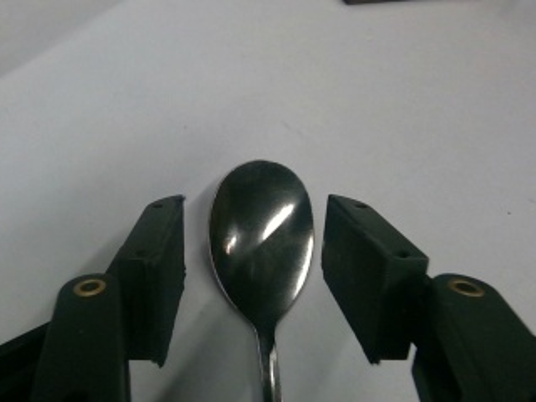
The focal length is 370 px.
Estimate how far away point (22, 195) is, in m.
0.12
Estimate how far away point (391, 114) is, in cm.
16.6
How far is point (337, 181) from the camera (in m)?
0.14
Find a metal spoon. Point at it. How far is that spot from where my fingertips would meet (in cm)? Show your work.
Where the fingertips would meet: pixel (253, 225), depth ≈ 11.4 cm
Metal spoon: pixel (260, 225), depth ≈ 10.3 cm
Forward = object depth − fingertip depth = 10.3 − 11.4 = -1.1 cm
Right of the fingertips ≈ 0.1 cm
Down from the fingertips ≈ -0.1 cm
Total distance = √(forward² + right² + down²) = √((-1.1)² + 0.1² + (-0.1)²) = 1.1 cm
